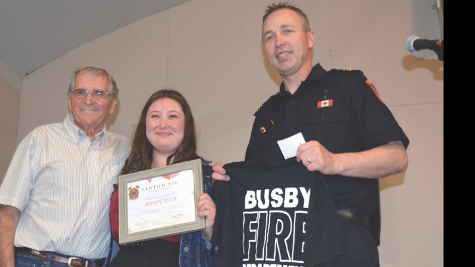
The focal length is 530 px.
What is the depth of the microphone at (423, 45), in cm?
187.4
